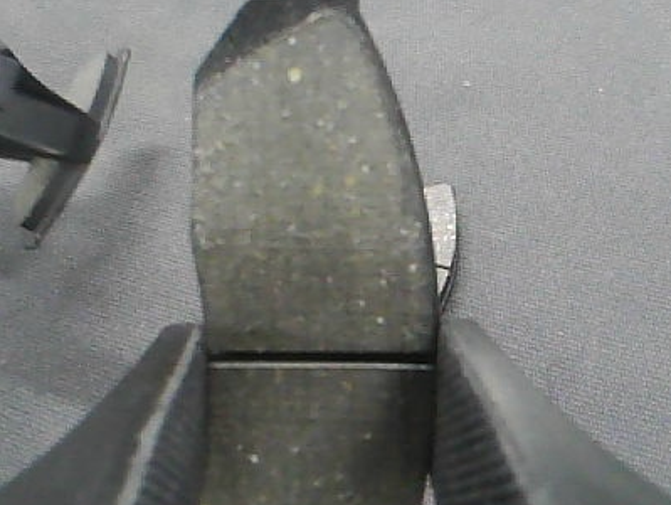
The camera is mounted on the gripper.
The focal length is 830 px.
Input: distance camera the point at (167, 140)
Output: The camera is 473 millimeters from the point at (167, 140).
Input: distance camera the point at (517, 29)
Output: The camera is 494 millimeters from the point at (517, 29).
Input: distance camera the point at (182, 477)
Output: The camera is 103 millimeters from the point at (182, 477).
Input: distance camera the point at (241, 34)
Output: The camera is 116 millimeters from the point at (241, 34).
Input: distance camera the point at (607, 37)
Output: The camera is 479 millimeters from the point at (607, 37).
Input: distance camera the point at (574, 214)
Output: The camera is 409 millimeters from the point at (574, 214).
